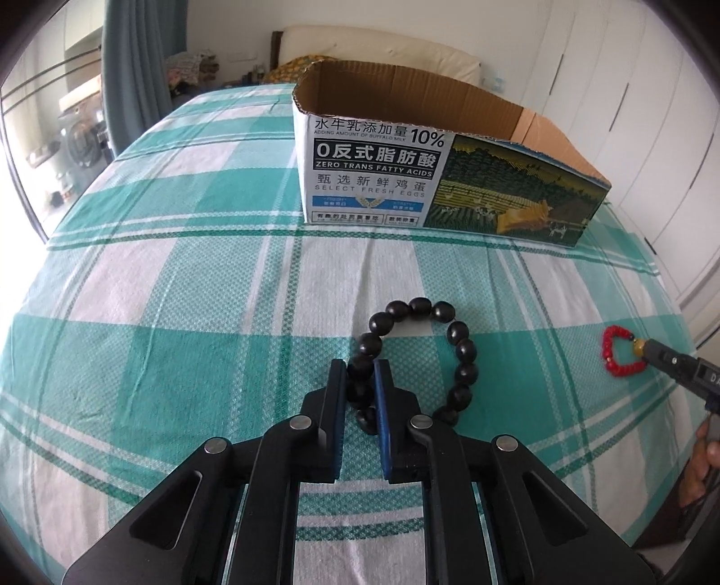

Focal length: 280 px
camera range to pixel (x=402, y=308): 15 cm
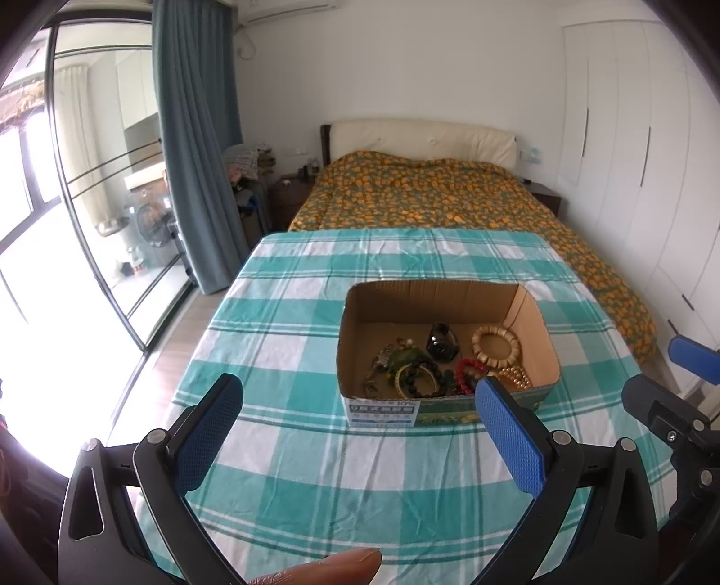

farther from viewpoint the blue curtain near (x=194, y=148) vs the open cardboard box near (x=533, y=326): The blue curtain
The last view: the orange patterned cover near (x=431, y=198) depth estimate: 177 cm
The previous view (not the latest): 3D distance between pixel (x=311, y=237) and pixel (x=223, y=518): 17 cm
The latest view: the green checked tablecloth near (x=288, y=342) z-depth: 47 cm
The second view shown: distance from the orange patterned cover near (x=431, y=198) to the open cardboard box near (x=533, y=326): 159 cm
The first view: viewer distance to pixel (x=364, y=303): 16 cm
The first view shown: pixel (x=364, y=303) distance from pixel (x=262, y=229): 9 cm
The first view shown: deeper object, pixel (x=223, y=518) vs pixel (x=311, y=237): Pixel (x=311, y=237)
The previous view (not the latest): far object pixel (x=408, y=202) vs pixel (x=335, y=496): Pixel (x=408, y=202)
